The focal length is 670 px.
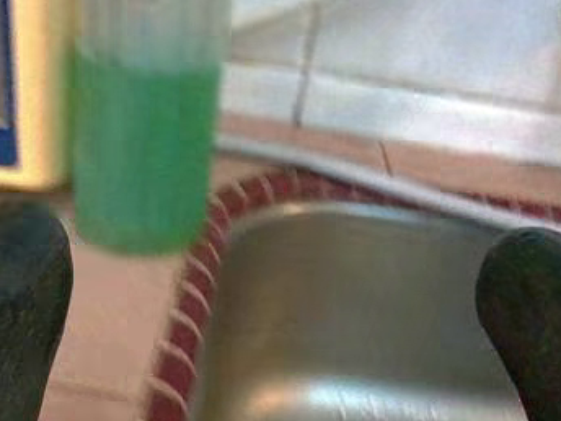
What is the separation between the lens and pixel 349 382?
0.416 meters

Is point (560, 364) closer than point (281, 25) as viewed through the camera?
Yes

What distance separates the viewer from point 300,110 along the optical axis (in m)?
0.437

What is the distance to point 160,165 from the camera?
0.258 m

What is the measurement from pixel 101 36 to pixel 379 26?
22.5 centimetres

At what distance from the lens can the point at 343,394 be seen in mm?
414

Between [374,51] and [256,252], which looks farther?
[374,51]

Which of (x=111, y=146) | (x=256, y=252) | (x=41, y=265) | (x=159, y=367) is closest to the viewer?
(x=41, y=265)

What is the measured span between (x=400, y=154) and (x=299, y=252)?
4.21 inches

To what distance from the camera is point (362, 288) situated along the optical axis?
0.392 metres

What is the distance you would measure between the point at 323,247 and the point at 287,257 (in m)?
0.024

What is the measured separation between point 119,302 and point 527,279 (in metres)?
0.184

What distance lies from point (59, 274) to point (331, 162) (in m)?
0.291

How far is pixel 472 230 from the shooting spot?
37.8 centimetres

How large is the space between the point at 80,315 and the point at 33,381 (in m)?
0.162

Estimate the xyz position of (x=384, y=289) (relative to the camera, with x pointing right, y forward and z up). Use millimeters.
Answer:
(61, 394, -47)

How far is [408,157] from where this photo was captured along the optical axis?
0.423 metres

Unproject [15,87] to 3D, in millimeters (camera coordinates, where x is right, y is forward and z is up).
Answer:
(-102, 247, 47)

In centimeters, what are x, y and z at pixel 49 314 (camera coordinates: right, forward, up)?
(-3.2, 8.8, -1.4)

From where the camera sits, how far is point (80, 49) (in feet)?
0.784

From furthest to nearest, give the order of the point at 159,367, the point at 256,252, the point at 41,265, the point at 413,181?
the point at 413,181, the point at 256,252, the point at 159,367, the point at 41,265

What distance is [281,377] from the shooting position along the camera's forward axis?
1.296 ft

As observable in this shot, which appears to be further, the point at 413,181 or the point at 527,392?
the point at 413,181
